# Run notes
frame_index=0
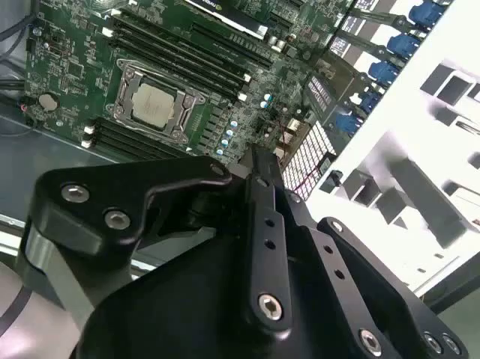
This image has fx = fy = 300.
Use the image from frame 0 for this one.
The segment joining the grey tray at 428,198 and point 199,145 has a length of twenty-seven centimetres.
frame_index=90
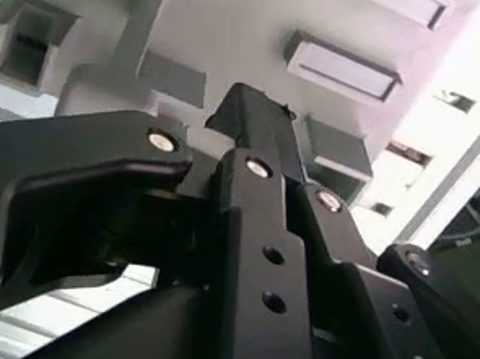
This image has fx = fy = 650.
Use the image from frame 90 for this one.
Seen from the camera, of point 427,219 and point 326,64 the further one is point 427,219.
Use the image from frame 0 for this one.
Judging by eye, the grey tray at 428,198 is thirty-three centimetres from the camera.
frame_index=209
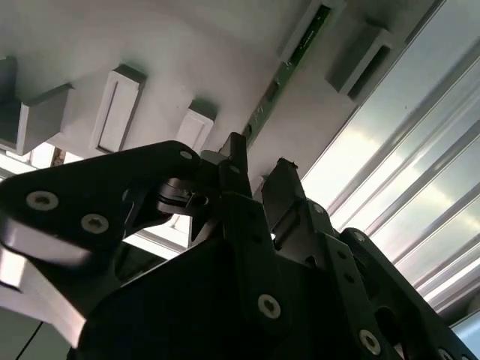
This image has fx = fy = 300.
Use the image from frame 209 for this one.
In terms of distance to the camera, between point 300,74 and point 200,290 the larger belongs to point 300,74.
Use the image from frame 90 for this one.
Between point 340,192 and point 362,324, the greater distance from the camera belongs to point 340,192.
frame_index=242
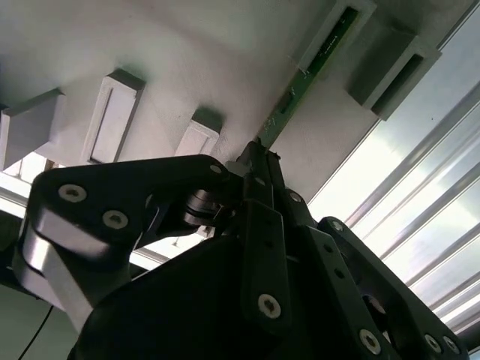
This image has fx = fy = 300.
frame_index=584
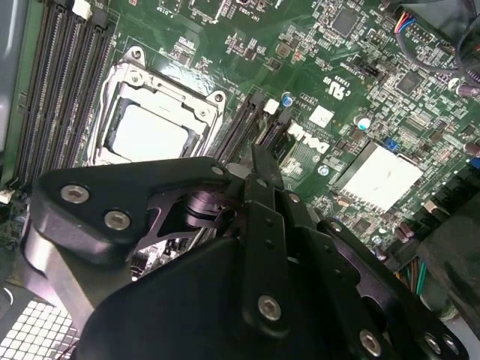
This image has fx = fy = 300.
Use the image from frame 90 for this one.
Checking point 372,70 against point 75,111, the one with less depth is point 75,111.
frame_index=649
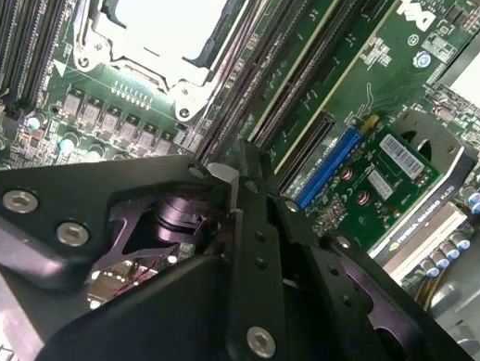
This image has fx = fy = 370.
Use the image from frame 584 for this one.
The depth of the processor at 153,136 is twenty centimetres.
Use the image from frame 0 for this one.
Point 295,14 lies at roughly twenty-nine centimetres from the camera.
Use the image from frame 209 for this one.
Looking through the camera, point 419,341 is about eight centimetres away.
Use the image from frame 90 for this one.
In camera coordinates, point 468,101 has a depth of thirty-six centimetres.
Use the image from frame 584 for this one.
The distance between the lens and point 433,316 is nine centimetres.
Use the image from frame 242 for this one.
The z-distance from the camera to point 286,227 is eleven centimetres.
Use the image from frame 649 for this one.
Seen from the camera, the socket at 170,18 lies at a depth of seventeen centimetres.
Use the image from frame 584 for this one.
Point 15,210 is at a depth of twenty-four centimetres.
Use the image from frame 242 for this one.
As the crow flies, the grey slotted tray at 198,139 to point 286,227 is seven centimetres.
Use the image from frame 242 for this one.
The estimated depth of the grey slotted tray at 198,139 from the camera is sixteen centimetres.
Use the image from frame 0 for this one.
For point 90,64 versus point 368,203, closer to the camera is point 90,64.
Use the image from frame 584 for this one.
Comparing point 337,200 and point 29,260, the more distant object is point 337,200.
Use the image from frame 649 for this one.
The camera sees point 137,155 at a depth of twenty-one centimetres.
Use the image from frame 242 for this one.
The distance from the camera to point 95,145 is seventeen centimetres.
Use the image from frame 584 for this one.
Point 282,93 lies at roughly nineteen centimetres from the camera.
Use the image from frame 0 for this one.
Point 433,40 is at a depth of sixteen centimetres.
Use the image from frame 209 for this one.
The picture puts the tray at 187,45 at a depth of seventeen centimetres.
